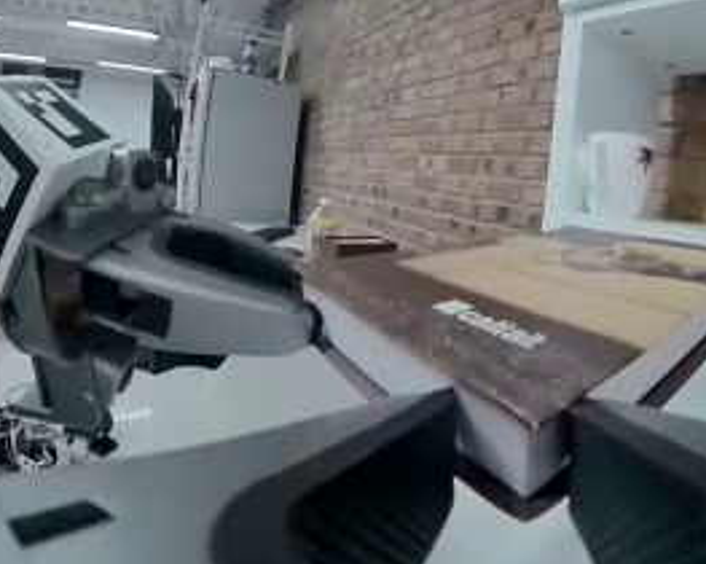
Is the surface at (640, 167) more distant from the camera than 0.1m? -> yep
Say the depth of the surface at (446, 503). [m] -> 0.12m
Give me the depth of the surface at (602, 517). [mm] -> 86mm
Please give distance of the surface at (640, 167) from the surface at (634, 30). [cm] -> 17cm
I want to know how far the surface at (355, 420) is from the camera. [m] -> 0.11m
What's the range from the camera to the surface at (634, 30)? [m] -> 0.32m
